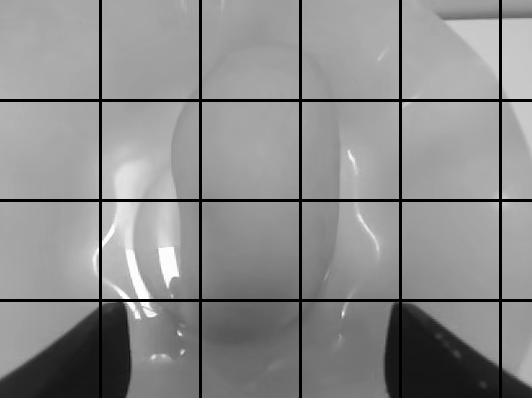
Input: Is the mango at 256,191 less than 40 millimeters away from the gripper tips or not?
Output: no
